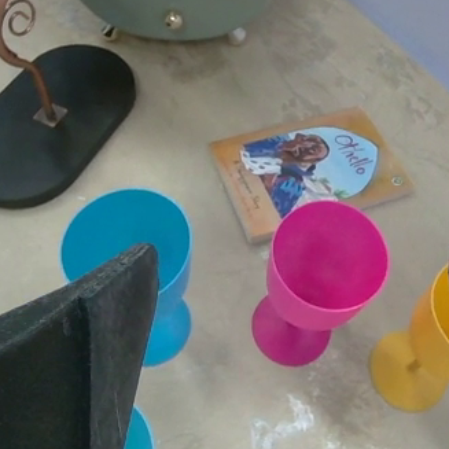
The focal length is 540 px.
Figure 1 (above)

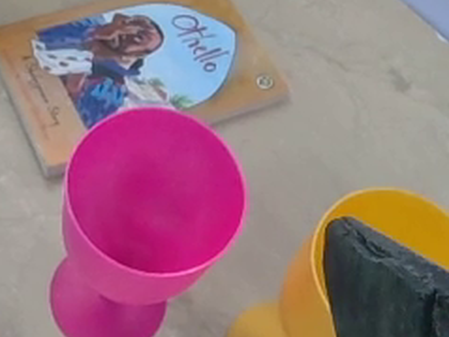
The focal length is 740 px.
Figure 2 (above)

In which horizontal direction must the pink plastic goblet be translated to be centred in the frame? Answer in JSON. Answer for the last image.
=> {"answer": "right"}
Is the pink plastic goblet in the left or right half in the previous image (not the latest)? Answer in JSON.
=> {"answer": "right"}
